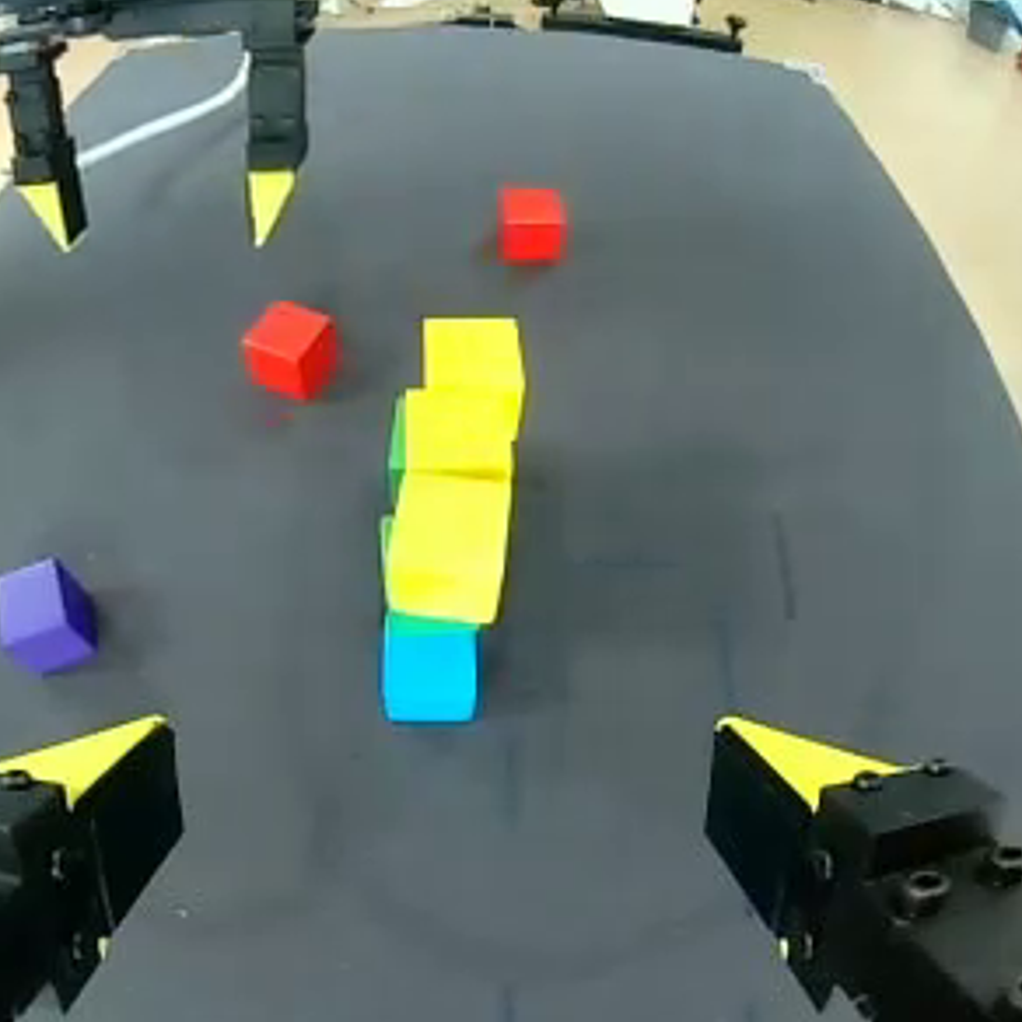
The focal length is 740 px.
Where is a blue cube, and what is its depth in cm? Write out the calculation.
Position in the image: (428, 680)
Edge pixels: (383, 668), (477, 668)
Size in the image = 477 - 383 = 94 px
Physical size ~ 3.1 cm
Depth = focal length * physical size / size in the image = 740 * 3.1 / 94 = 24.4 cm
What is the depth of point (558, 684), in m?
0.26
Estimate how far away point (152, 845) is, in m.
0.09
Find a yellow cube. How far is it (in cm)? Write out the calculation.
Position in the image: (453, 523)
Edge pixels: (438, 617), (455, 478)
Size in the image = sqrt((455 - 438)**2 + (617 - 478)**2) = 140 px
Physical size ~ 3.8 cm
Depth = focal length * physical size / size in the image = 740 * 3.8 / 140 = 20.1 cm
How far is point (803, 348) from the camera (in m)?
0.37
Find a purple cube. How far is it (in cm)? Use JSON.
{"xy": [47, 621], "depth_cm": 23.3}
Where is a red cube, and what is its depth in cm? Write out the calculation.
Position in the image: (295, 341)
Edge pixels: (246, 335), (335, 365)
Size in the image = sqrt((335 - 246)**2 + (365 - 335)**2) = 94 px
Physical size ~ 4.3 cm
Depth = focal length * physical size / size in the image = 740 * 4.3 / 94 = 33.9 cm
